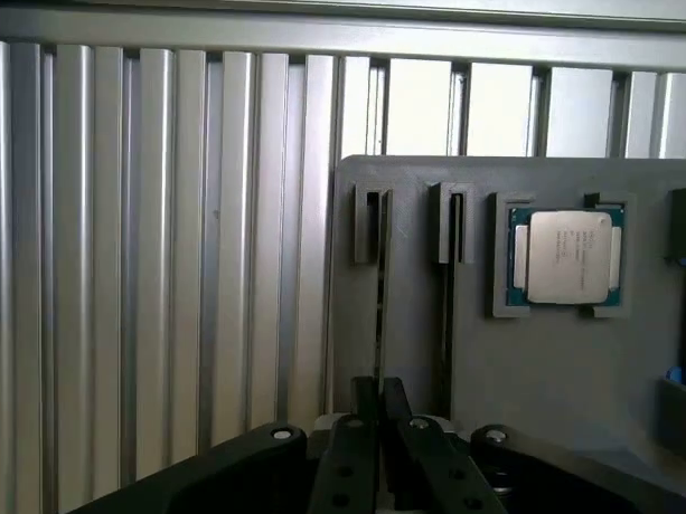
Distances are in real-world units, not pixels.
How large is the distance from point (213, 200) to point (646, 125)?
21.8 centimetres

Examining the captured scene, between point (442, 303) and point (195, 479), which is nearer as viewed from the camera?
point (195, 479)

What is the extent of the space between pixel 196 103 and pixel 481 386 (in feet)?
0.64

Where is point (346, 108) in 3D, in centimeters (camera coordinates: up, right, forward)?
(7.2, 0.2, 21.5)

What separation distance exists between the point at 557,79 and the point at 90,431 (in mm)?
293

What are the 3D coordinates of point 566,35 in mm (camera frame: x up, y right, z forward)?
(109, 110, 216)

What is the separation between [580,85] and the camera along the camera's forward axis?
8.48 inches

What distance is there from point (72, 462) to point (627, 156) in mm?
318

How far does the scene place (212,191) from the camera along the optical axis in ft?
0.72

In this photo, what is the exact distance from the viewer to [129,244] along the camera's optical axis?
0.22 m

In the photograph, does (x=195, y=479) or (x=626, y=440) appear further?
(x=626, y=440)

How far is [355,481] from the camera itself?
8.2cm

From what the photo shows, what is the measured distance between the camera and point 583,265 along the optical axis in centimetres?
19.8

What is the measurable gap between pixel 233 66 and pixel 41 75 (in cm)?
9.4

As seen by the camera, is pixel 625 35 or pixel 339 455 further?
pixel 625 35

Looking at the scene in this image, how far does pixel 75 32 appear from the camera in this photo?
0.694 ft

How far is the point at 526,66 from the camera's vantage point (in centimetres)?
21.5

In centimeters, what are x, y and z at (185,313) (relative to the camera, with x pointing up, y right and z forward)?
(-2.8, -7.9, 21.9)

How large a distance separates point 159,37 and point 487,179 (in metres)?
0.17

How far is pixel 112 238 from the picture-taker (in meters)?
0.22

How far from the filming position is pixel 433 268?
0.21 metres
